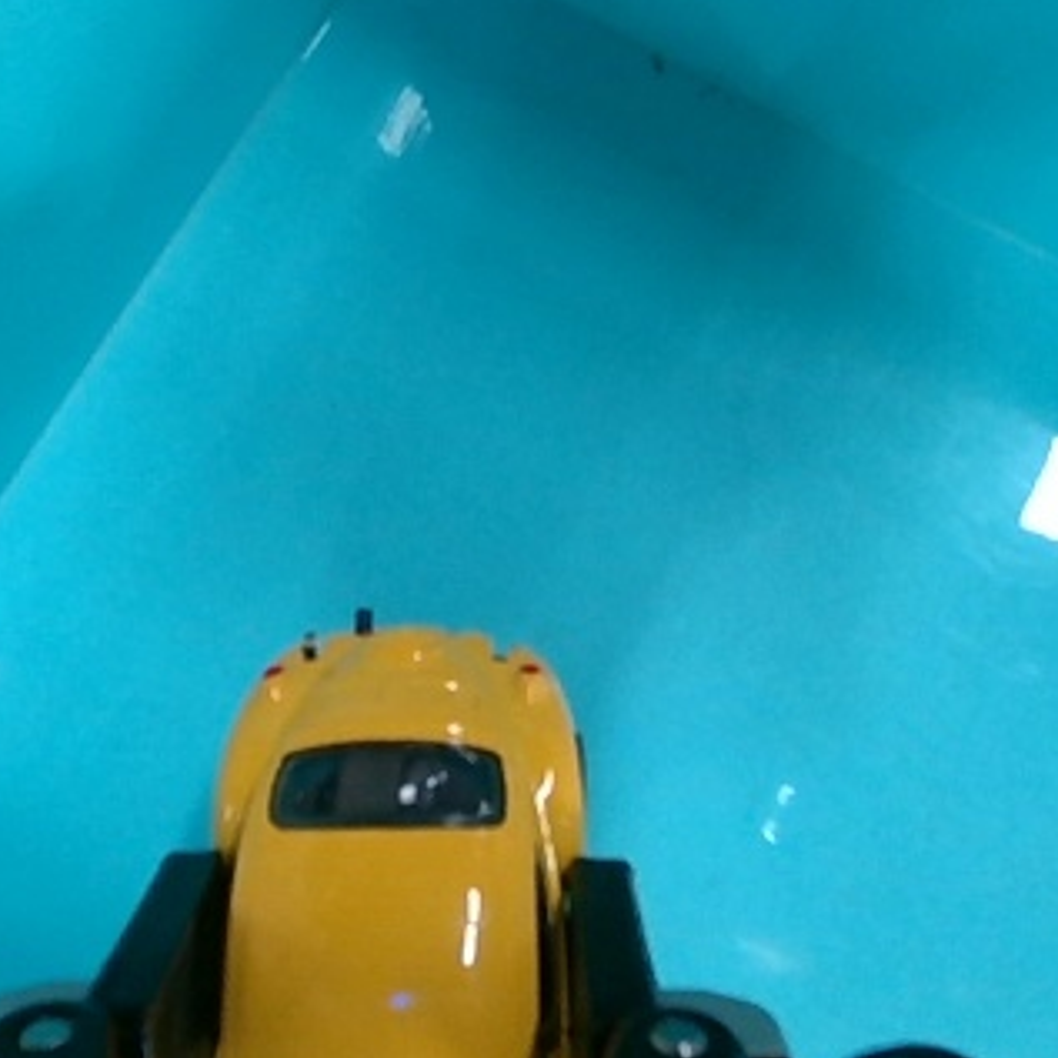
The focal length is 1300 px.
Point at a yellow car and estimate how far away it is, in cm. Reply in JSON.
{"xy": [402, 775], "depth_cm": 14.4}
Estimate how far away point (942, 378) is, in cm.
22.6
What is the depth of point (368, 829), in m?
0.140
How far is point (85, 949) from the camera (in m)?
0.226
